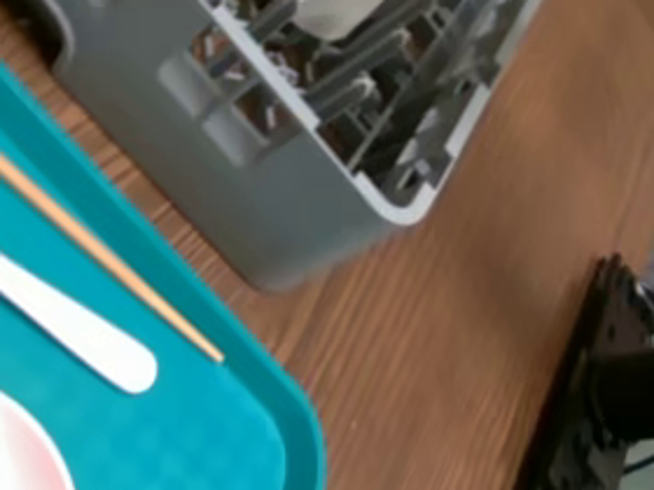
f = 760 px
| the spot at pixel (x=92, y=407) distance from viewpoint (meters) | 0.336 |
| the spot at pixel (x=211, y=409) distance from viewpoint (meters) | 0.376 |
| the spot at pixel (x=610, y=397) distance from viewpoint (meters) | 0.539 |
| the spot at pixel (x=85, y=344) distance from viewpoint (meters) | 0.334 |
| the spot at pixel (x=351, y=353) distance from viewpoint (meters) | 0.455 |
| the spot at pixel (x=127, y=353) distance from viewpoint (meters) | 0.347 |
